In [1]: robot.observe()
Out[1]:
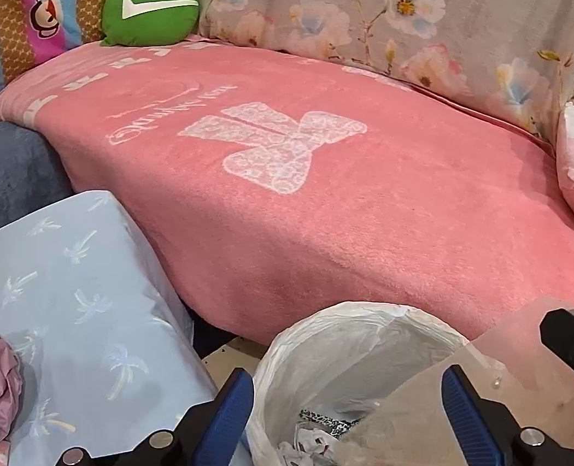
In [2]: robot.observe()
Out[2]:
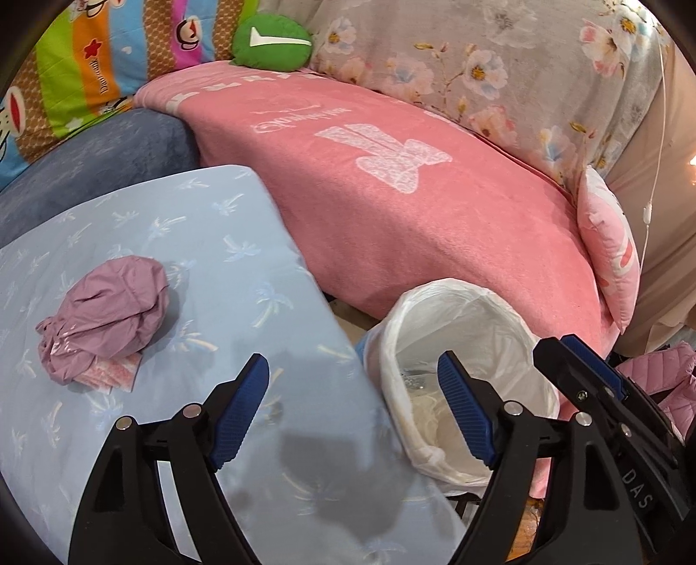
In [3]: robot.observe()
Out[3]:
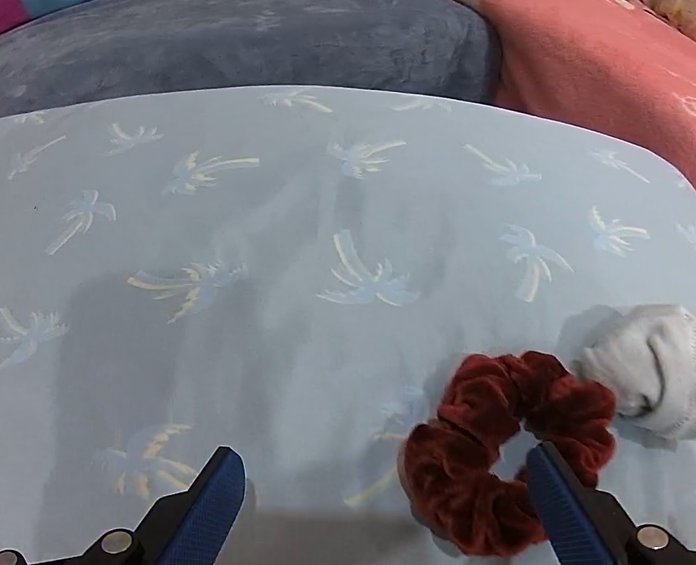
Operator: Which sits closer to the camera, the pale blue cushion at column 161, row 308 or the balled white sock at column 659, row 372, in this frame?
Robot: balled white sock
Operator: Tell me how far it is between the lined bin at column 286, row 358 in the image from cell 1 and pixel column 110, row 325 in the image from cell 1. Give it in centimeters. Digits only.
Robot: 17.2
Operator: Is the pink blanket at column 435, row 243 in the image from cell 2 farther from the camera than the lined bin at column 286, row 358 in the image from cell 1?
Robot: yes
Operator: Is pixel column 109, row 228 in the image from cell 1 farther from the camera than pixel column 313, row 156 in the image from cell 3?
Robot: yes
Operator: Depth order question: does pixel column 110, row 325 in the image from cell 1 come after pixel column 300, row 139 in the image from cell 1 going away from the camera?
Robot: no
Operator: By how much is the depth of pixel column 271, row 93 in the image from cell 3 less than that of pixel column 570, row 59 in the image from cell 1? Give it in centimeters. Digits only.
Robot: 18.7
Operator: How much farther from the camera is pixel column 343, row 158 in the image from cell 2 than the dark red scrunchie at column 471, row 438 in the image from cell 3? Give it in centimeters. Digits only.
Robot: 24.9
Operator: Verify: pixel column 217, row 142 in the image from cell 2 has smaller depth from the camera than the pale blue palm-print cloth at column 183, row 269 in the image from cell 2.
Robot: no
